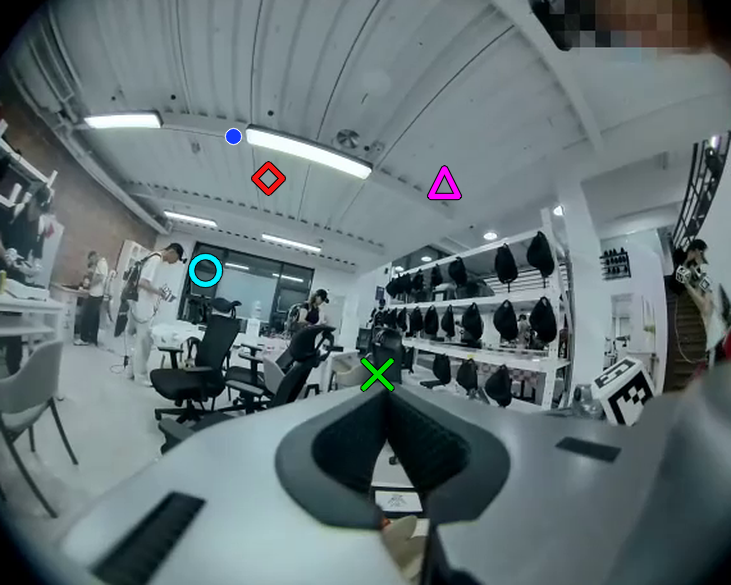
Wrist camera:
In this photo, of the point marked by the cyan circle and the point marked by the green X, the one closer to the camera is the point marked by the green X.
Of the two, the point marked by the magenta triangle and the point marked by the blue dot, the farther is the point marked by the magenta triangle.
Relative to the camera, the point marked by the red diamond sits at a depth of 2.34 m.
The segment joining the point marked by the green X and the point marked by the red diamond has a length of 2.86 m.
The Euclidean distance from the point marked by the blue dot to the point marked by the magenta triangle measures 2.34 m.
